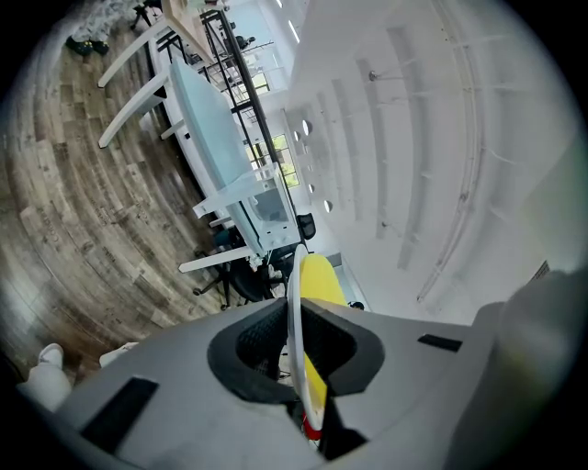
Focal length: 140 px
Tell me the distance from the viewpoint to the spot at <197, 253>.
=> Around 1.16 metres
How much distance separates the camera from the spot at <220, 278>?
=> Around 1.22 metres
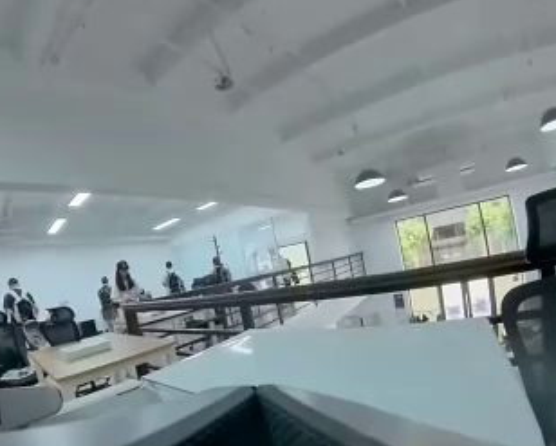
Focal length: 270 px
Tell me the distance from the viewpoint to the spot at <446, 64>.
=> Around 3.45 metres
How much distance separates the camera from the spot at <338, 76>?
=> Around 3.72 metres
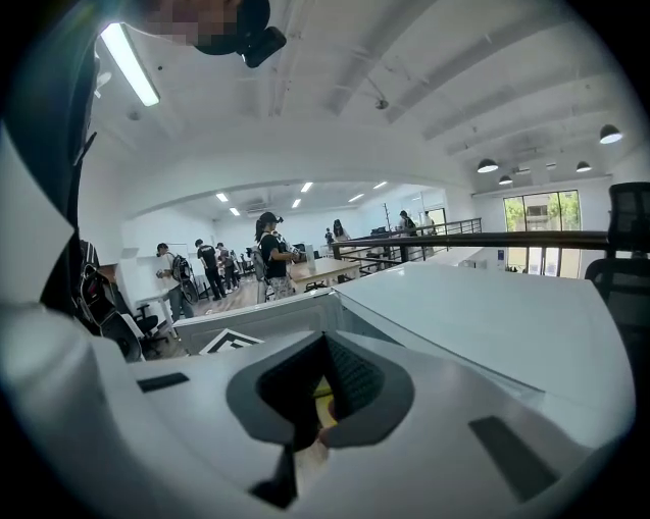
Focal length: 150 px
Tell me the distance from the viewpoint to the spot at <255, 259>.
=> Around 1.55 metres
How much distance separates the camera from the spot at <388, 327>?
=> Around 0.19 metres
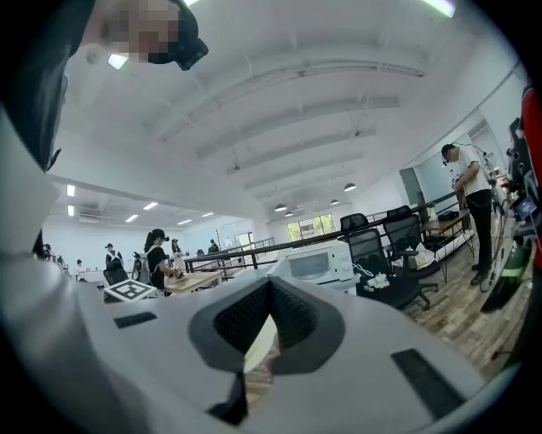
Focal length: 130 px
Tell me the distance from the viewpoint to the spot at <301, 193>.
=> Around 6.03 metres
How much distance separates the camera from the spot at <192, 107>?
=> Around 1.50 metres
